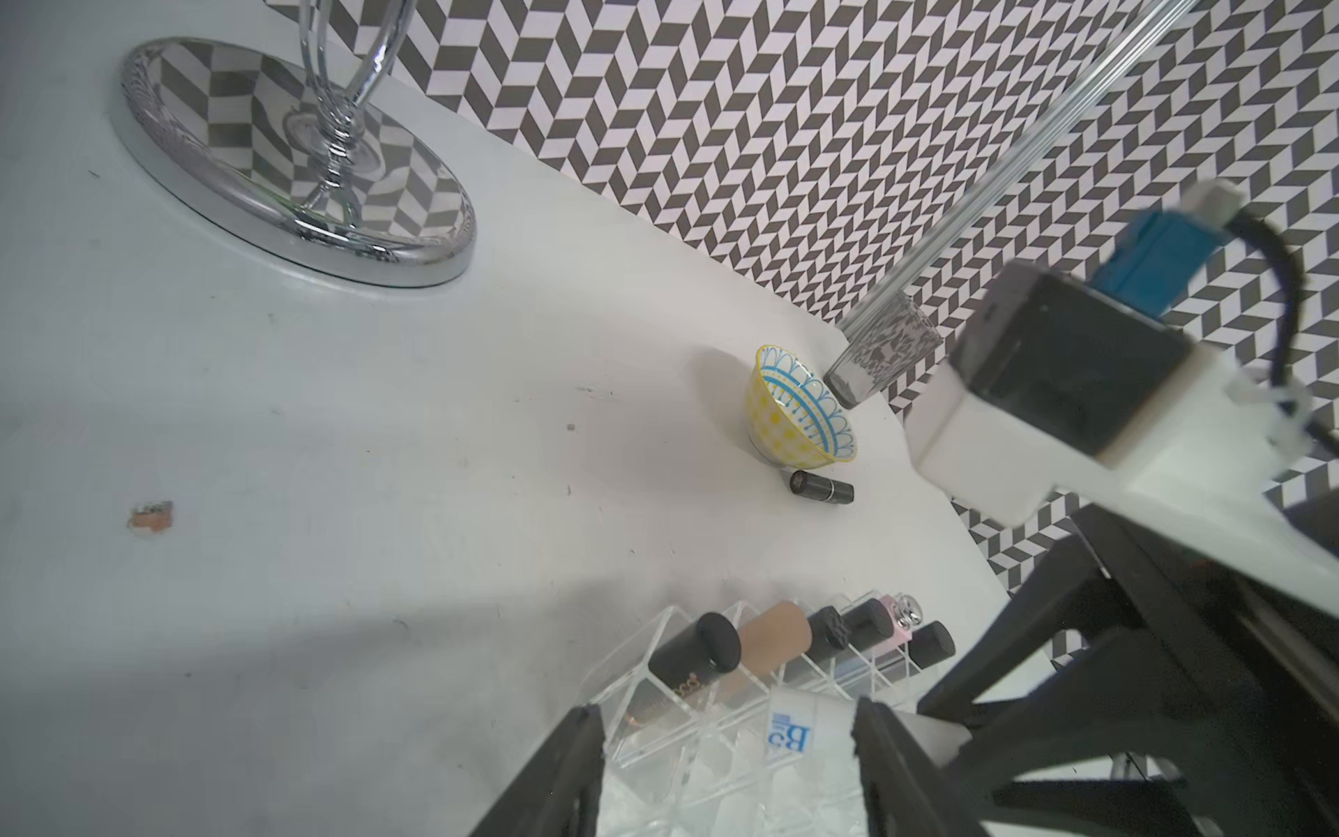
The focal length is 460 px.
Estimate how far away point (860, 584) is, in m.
0.408
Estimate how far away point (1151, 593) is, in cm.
11.6
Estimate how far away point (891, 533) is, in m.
0.516
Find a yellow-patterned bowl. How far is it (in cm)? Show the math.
Pixel: (806, 405)
Edges: (783, 348), (808, 468)
Apparent size = √((808 − 783)² + (468 − 348)²) = 123 px
Actual size ≈ 11.5 cm
Depth = focal length × actual size / apparent size = 460 × 11.5 / 123 = 43.0 cm
